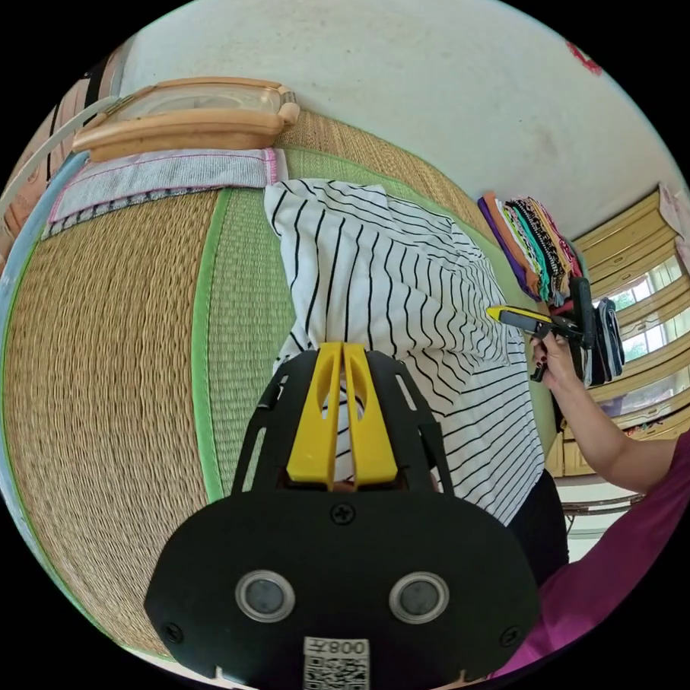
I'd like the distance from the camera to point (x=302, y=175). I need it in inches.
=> 11.7 inches
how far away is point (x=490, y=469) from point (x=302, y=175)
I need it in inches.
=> 24.1 inches
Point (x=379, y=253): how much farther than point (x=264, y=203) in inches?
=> 3.1 inches
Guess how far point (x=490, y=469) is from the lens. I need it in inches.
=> 11.7 inches
